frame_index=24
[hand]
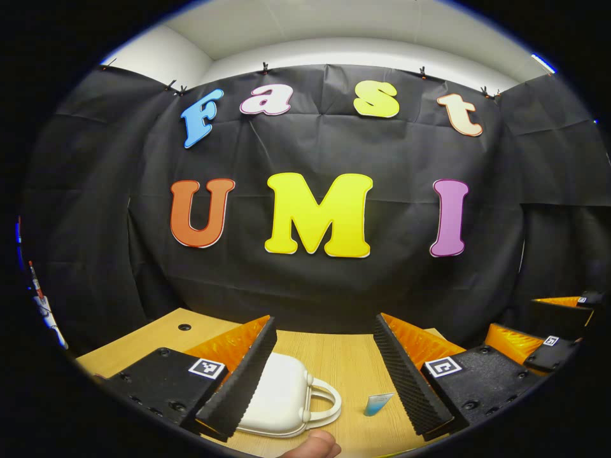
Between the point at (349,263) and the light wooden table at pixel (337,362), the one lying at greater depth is the point at (349,263).
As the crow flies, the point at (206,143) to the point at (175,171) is 18.7 cm.
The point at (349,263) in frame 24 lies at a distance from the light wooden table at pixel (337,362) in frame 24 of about 36.0 cm.
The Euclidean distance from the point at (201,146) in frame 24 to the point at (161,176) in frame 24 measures 23.6 cm.
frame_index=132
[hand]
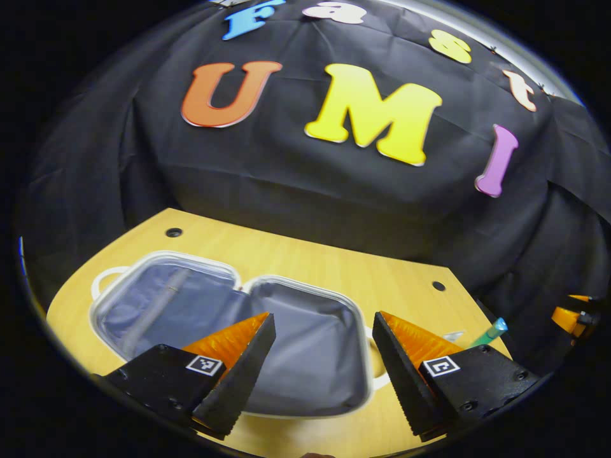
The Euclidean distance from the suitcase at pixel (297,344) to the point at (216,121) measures 63.6 cm.
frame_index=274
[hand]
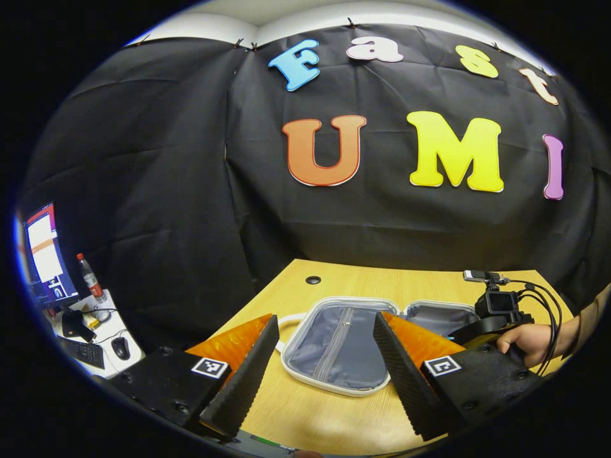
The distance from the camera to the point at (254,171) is 71.3 cm.
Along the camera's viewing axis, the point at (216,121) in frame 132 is 46.2 cm out.
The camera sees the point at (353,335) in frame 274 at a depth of 33.5 cm.
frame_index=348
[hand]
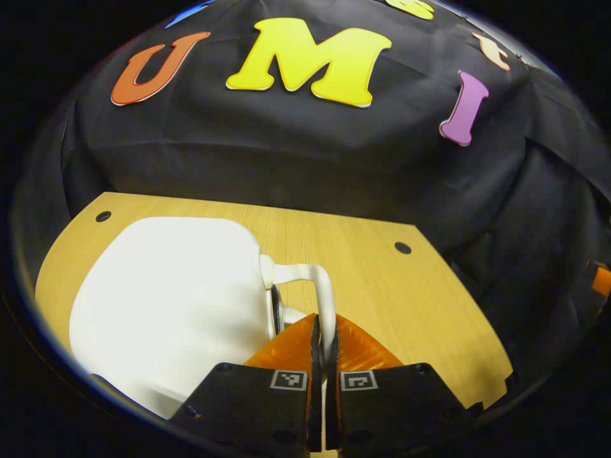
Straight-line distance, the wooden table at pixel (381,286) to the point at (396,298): 4.1 cm.
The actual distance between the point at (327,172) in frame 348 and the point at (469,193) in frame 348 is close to 50.9 cm.
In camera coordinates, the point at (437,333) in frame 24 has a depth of 54.7 cm.
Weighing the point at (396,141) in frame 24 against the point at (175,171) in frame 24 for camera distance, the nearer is the point at (396,141) in frame 24.
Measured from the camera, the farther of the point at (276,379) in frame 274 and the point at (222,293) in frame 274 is the point at (222,293) in frame 274.
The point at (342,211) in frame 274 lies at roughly 66.8 cm from the camera.
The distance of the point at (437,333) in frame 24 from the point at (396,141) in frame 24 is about 83.0 cm.
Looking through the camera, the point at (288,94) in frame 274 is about 61.7 cm away.
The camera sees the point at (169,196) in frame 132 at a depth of 56.0 cm.
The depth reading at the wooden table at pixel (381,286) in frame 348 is 35.8 cm.
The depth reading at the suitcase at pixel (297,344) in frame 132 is 27.7 cm.
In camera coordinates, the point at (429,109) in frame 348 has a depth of 36.2 cm.
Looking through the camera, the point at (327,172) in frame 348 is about 47.2 cm away.
